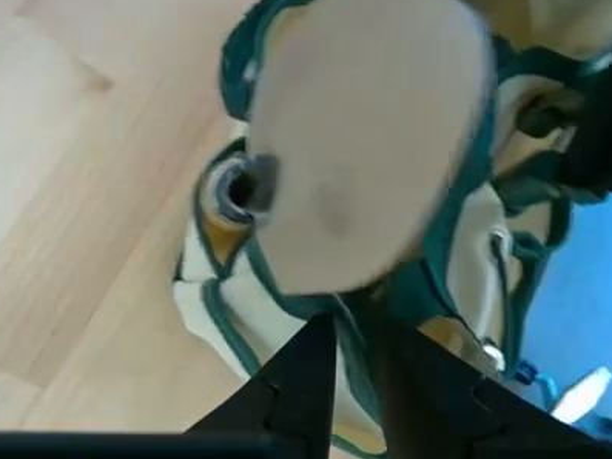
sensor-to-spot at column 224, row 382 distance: 24cm
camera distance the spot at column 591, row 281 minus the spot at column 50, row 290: 127cm
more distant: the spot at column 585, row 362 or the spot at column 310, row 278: the spot at column 585, row 362
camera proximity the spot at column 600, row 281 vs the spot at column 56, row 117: the spot at column 56, row 117
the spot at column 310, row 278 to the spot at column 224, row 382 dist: 15cm
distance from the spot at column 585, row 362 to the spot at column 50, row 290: 159cm
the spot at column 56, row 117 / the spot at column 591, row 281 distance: 160cm
